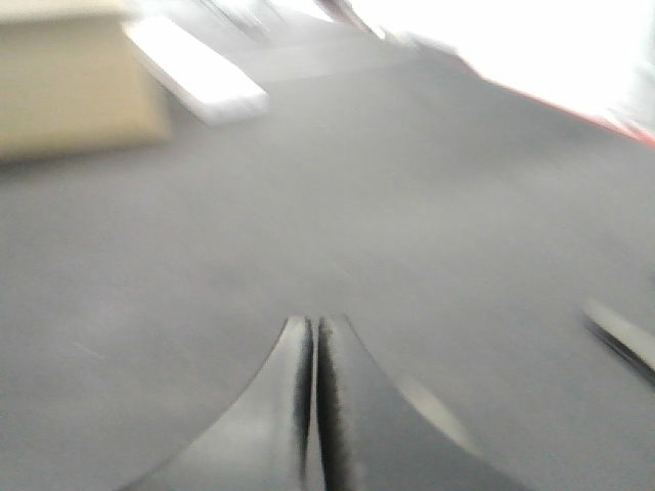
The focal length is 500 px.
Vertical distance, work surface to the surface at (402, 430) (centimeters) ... 29.4
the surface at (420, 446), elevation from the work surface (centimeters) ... 29.6
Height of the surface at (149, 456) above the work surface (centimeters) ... 0.0
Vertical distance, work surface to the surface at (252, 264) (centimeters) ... 0.0
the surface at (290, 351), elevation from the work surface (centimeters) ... 28.3
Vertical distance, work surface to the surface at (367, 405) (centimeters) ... 29.2
